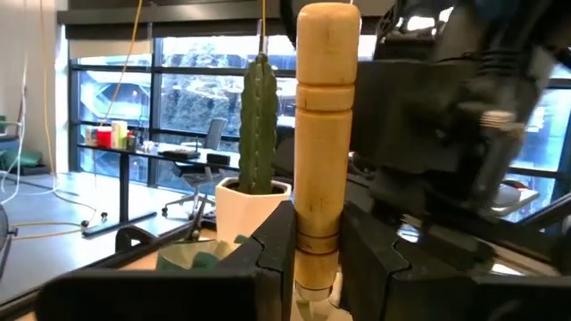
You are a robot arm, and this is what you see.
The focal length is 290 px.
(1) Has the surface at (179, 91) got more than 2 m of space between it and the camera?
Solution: Yes
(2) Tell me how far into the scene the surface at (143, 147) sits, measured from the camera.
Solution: 2.40 m
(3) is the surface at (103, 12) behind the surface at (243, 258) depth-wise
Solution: Yes
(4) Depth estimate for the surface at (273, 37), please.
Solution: 3.33 m
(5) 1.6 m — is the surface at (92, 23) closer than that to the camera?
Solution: No
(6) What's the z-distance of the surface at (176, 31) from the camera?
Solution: 3.54 m
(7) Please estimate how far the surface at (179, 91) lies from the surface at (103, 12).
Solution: 1.40 m
